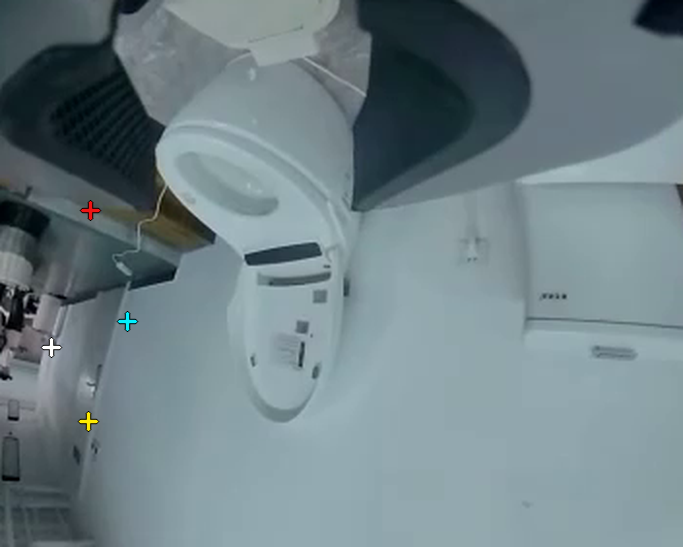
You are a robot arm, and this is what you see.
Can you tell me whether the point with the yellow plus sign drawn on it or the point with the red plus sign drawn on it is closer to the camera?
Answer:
The point with the red plus sign drawn on it
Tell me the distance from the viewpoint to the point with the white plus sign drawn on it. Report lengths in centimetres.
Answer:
~345 cm
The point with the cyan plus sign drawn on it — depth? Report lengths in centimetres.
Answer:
~189 cm
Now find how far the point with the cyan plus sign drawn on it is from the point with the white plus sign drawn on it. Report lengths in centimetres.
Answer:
~382 cm
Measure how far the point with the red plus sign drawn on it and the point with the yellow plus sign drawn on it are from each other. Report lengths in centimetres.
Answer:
~196 cm
